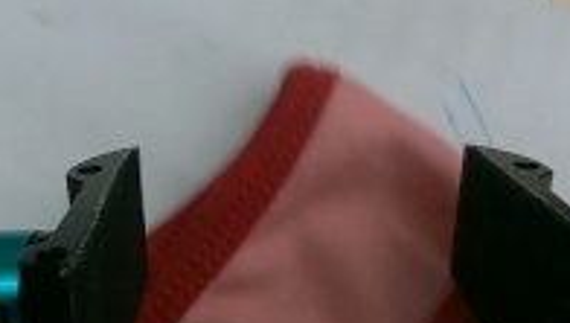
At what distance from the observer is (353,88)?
0.12 meters

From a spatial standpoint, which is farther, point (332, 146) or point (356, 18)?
point (356, 18)

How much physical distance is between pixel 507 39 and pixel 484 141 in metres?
0.03

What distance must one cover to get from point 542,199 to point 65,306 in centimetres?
5.5

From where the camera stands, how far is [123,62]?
0.13 metres

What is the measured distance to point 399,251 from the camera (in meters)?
0.11

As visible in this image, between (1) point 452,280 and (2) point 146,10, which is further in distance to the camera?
(2) point 146,10

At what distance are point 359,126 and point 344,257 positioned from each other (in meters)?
0.02

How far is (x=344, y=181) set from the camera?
11.3 centimetres

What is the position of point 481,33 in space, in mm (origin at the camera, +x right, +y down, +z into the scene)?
(41, -26, 137)

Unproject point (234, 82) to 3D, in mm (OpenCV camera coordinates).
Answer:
(-11, -16, 128)

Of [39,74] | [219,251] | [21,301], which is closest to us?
[21,301]

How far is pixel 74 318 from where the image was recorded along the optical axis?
63mm

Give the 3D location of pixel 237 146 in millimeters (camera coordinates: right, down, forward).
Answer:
(-10, -3, 122)

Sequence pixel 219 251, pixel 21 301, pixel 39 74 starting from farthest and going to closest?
1. pixel 39 74
2. pixel 219 251
3. pixel 21 301

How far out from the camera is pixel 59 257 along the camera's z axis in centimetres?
6.5

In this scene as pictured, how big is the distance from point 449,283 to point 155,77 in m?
0.07

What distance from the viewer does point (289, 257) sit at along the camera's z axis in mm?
108

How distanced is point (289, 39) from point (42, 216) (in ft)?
0.20

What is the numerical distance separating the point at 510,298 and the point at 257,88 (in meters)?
0.07

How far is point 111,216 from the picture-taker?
7.7 cm

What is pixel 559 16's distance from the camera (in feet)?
0.46

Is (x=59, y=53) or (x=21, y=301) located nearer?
(x=21, y=301)
